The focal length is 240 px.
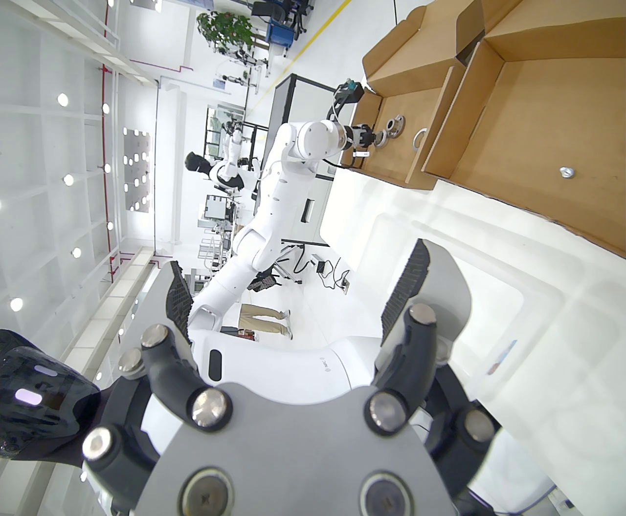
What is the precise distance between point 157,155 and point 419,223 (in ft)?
19.883

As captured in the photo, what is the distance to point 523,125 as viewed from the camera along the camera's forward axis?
31.6cm

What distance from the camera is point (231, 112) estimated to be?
16.382 ft

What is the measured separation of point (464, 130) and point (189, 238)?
238.93 inches

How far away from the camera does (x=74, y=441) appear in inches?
13.85

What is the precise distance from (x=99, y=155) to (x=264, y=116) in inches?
136.08

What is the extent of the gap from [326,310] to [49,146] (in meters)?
4.765

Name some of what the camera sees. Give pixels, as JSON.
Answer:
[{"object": "bolt", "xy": [566, 172]}]

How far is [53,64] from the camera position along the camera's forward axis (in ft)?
10.053

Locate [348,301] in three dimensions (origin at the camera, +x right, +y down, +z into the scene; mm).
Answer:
(441, 483, 2217)

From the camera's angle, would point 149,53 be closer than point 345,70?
No

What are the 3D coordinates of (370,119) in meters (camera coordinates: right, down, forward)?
(0.203, -0.383, 0.667)

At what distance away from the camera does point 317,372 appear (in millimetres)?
469

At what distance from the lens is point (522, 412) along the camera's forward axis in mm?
288

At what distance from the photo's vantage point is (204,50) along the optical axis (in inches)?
177.39

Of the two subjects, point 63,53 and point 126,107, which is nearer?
point 63,53

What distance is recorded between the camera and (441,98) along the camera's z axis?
38.6 cm

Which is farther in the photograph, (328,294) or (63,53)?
(63,53)
